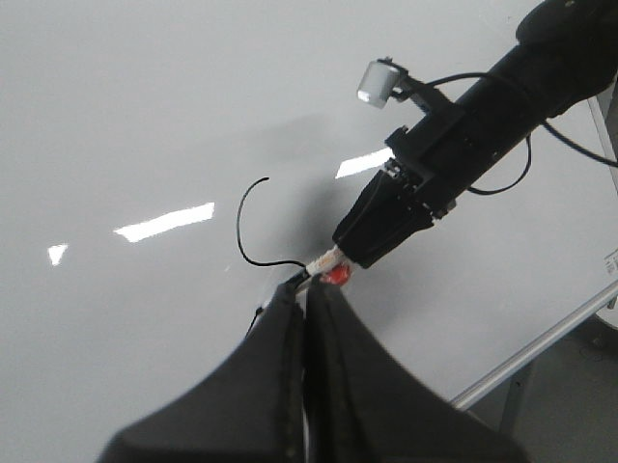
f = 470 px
Is distance camera to the marker at column 327, row 262 smaller than 80 centimeters? Return a boolean. True
depth from camera for the surface at column 41, row 42
Measure in centimeters. About 34.9 centimeters.
What's the camera's distance to the surface at column 48, row 213? Measure in centimeters. About 33.8 centimeters.
Looking at this photo, what's the depth of the surface at column 62, row 22? Measure in centimeters. About 35.6 centimeters.
Estimate the camera's range to the surface at column 348, row 415. Measure in centimeters. About 6.8 centimeters.
Depth to the surface at column 587, row 57, please. Measure in centimeters. About 32.8 centimeters.
how far is the marker at column 327, row 262 from the surface at column 348, row 415 in real life
Measure in centimeters. About 32.1 centimeters.
Find the distance between the surface at column 44, row 205 and the camera. Measure in centimeters. About 33.7 centimeters.
